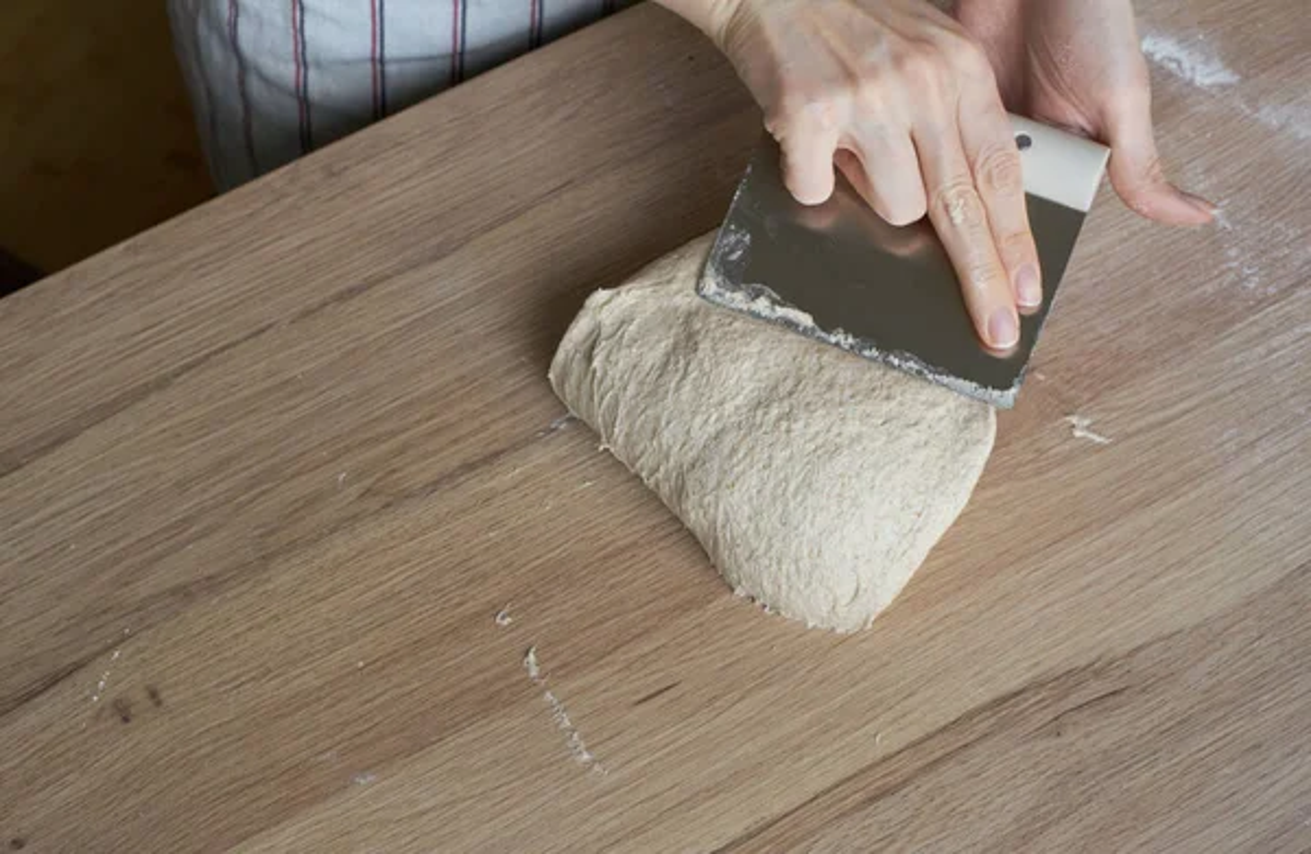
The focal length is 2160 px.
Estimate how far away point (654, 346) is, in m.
0.83
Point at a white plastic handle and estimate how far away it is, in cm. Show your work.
Position in the image: (1058, 164)
Edge pixels: (1010, 119), (1095, 193)
Span in the image = √((1095 - 1010)² + (193 - 119)²) = 113 px
Real span ≈ 4.3 cm
Depth = focal length × real span / span in the image = 2160 × 4.3 / 113 = 82.2 cm
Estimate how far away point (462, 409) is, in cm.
85.8
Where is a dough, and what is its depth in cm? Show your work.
Position in the image: (774, 444)
Edge pixels: (573, 322), (936, 540)
Span in the image = √((936 - 573)² + (540 - 322)²) = 423 px
Real span ≈ 15.8 cm
Depth = focal length × real span / span in the image = 2160 × 15.8 / 423 = 80.7 cm
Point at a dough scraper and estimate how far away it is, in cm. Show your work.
Position in the image: (894, 265)
Edge pixels: (698, 282), (1073, 247)
Span in the image = √((1073 - 698)² + (282 - 247)²) = 377 px
Real span ≈ 14.1 cm
Depth = focal length × real span / span in the image = 2160 × 14.1 / 377 = 80.8 cm
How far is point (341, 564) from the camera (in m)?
0.83
